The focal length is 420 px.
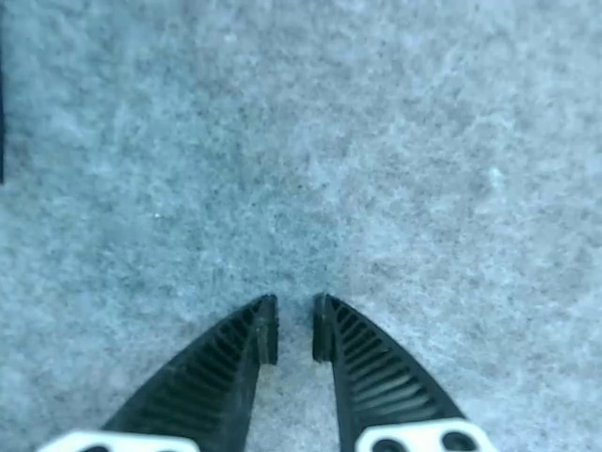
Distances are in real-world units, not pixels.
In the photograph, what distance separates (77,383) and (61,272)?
31 mm

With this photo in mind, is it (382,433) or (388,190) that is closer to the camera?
(382,433)

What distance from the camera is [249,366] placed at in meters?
0.100

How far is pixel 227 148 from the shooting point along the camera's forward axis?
0.372ft

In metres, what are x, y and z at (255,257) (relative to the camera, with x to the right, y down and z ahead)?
(-0.016, 0.009, 0.119)

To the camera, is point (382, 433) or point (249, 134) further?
point (249, 134)

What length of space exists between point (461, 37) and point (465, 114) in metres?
0.020

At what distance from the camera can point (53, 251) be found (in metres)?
0.110

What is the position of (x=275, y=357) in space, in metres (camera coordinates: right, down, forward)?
(-0.010, 0.036, 0.117)

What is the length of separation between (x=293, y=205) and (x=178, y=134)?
36 mm

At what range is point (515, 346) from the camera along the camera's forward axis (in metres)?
0.126

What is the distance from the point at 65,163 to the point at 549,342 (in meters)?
0.143

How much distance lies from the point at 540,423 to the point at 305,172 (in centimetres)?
10.4

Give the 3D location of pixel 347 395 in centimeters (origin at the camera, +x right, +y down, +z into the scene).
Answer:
(0.7, 3.5, 8.7)

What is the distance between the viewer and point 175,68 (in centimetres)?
10.9

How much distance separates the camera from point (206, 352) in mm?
98

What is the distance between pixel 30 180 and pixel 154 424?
71 mm

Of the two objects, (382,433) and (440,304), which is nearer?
(382,433)

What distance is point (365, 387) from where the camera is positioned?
0.291 ft

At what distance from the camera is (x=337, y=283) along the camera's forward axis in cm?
12.1

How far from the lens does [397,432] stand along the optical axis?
74 millimetres
